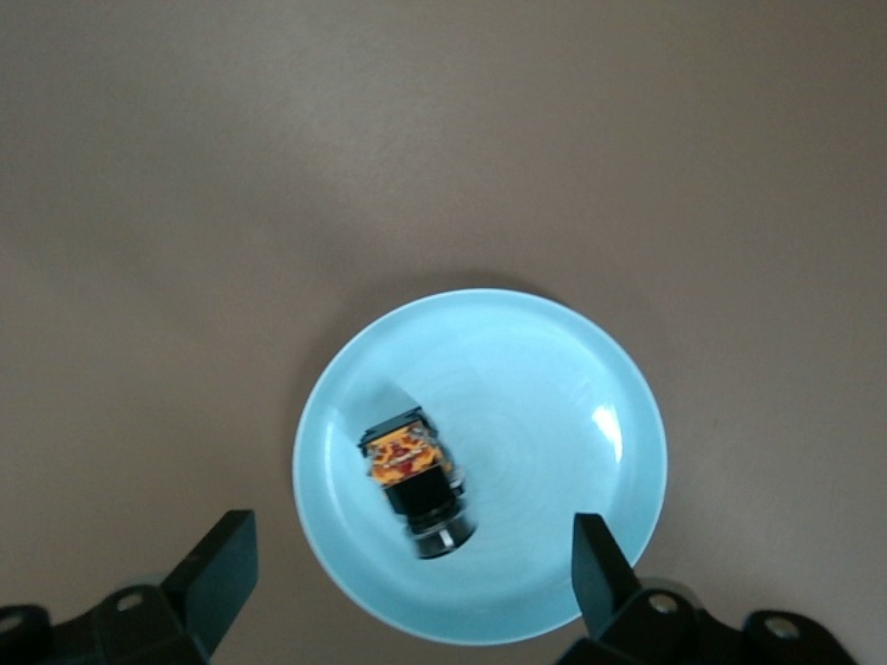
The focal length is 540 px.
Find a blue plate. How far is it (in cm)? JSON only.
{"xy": [541, 408], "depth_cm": 27.9}
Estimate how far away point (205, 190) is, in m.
0.263
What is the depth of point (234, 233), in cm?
26.6
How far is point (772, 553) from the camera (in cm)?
29.7
